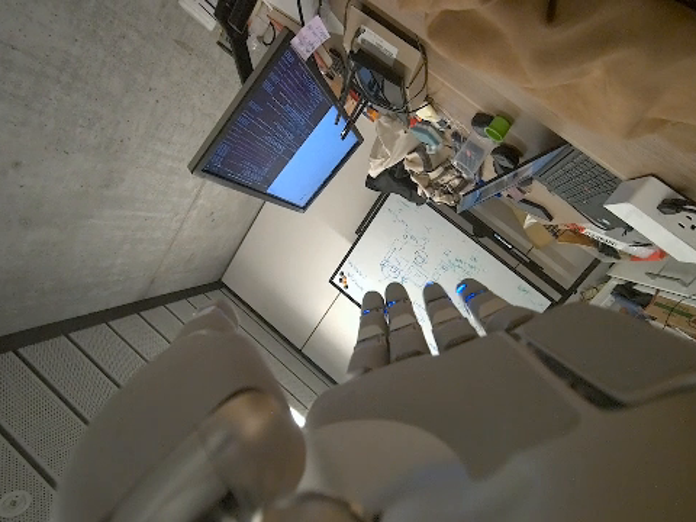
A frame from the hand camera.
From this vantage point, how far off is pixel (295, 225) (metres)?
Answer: The depth is 2.57 meters.
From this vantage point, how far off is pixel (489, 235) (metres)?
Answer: The depth is 1.98 meters.
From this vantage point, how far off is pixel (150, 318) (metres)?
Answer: The depth is 1.89 meters.
